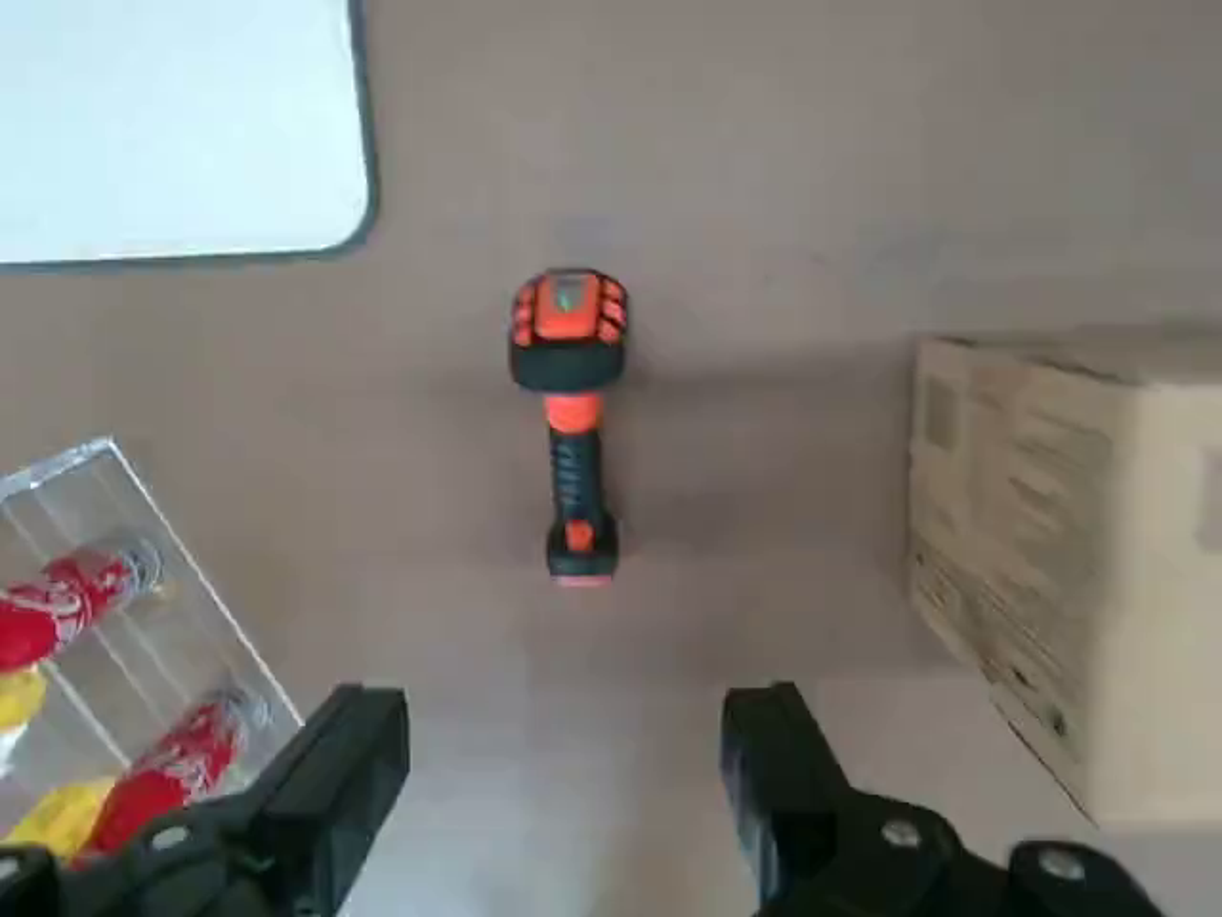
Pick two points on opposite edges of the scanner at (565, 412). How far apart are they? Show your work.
Physical size: about 19.9 cm
Edges: (558, 582), (572, 269)
Size in pixels = sqrt((572 - 558)^2 + (582 - 269)^2) = 313 px
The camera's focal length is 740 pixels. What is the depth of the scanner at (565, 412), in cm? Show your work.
Depth = focal length * physical size / size in pixels = 740 * 19.9 / 313 = 47.0 cm
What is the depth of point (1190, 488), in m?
0.29
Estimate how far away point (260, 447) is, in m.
0.53
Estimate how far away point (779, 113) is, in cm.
47.1
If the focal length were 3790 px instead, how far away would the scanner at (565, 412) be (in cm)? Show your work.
Depth = focal length * physical size / size in pixels = 3790 * 19.9 / 313 = 241.0 cm
